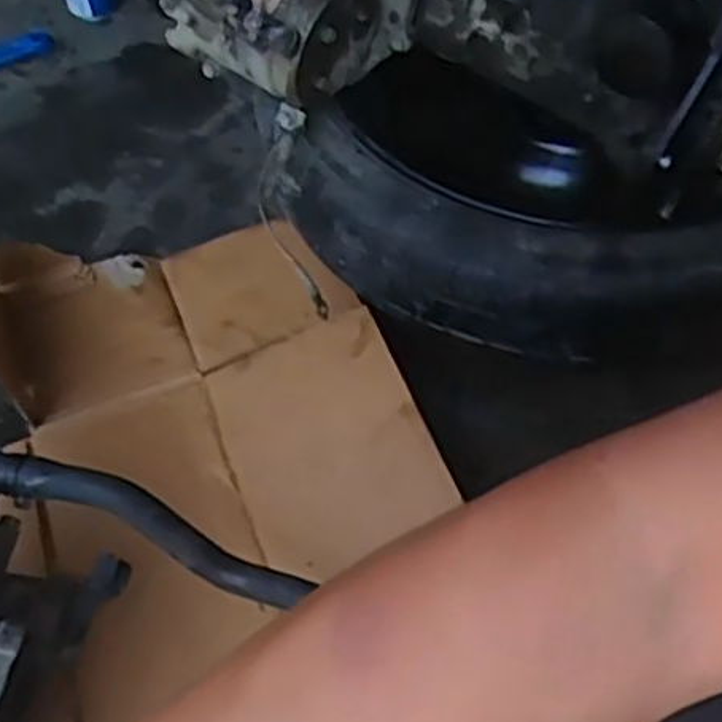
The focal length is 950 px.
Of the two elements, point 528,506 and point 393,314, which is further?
point 393,314

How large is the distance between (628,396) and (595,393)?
2.8 cm

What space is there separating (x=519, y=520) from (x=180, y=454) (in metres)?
0.564

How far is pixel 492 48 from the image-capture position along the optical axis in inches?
33.18

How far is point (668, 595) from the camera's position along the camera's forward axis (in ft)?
0.871

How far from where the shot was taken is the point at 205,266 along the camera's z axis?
923mm

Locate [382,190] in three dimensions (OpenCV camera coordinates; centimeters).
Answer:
(1.8, -14.4, 80.0)

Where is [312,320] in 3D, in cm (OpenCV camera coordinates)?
(-4.4, -3.7, 86.8)

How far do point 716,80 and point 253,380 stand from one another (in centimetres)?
46.7

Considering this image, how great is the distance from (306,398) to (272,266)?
141mm

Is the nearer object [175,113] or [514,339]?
[514,339]

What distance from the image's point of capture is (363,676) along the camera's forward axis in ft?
0.892

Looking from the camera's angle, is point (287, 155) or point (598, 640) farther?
point (287, 155)

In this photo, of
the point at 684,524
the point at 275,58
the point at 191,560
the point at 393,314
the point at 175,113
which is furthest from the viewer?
the point at 175,113

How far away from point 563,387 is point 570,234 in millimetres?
146

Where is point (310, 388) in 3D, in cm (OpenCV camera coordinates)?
(-4.2, 2.3, 80.7)

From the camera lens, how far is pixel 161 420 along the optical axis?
83.0cm

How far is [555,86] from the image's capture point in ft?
2.709

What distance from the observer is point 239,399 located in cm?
82.3

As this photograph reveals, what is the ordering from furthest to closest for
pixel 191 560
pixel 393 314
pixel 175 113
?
pixel 175 113
pixel 393 314
pixel 191 560

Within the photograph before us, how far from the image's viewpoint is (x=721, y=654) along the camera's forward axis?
27.3cm

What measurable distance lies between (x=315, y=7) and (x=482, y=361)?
322mm

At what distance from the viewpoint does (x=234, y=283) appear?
0.893m
